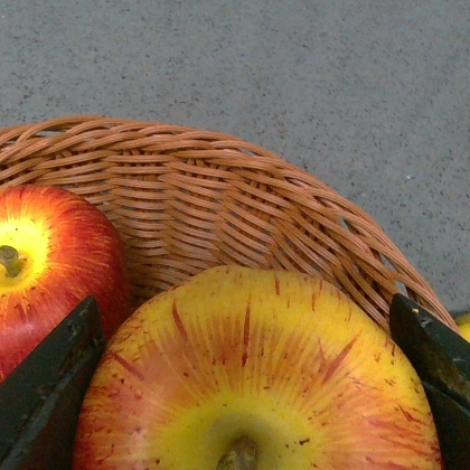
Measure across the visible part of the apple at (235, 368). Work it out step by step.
Physical size ≈ 5.5 cm
Endpoints: (100, 368), (412, 368)
Size in the image = 412 - 100 = 312 px
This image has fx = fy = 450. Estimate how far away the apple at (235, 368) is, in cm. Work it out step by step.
Depth = focal length * physical size / size in the image = 450 * 5.5 / 312 = 7.9 cm
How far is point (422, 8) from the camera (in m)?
0.38
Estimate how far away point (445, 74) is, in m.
0.33
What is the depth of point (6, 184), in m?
0.18
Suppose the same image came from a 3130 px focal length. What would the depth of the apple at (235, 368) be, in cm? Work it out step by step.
Depth = focal length * physical size / size in the image = 3130 * 5.5 / 312 = 55.2 cm
